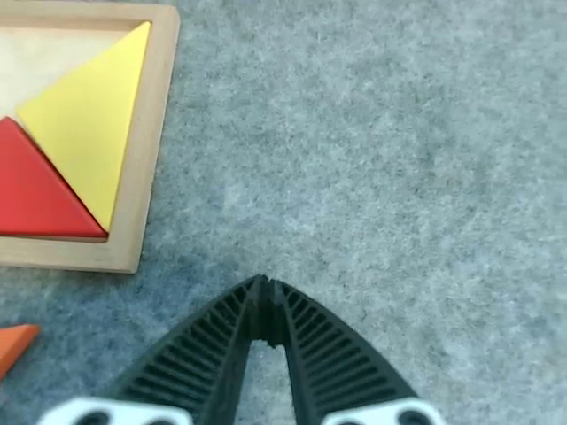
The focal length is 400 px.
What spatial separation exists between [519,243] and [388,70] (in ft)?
0.297

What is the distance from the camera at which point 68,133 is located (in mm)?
160

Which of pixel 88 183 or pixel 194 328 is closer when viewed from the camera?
pixel 194 328

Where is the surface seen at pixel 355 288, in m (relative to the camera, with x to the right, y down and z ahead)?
(0.023, 0.028, 0.150)

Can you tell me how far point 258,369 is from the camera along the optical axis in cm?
14.2

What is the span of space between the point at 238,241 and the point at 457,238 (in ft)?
0.279

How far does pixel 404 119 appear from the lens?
0.559ft

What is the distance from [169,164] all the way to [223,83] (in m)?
0.044

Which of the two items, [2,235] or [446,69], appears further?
[446,69]

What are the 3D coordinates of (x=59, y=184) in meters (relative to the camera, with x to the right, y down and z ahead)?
(-0.090, -0.011, 0.154)

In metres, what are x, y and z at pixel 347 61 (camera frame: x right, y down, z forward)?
(0.024, -0.068, 0.180)

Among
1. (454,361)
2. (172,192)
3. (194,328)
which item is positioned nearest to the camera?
(194,328)

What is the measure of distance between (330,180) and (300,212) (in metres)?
0.018

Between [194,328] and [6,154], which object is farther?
[6,154]

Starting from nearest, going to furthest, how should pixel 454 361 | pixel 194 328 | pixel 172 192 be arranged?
pixel 194 328, pixel 454 361, pixel 172 192

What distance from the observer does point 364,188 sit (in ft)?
0.530

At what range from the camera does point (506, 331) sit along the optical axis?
14.5cm

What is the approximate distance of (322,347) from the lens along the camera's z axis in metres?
0.096

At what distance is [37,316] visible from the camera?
0.149 meters

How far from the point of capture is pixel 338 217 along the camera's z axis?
0.519 feet

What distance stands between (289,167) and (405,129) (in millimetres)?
52

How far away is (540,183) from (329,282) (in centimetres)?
9.4

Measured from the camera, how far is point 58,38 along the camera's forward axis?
183 mm
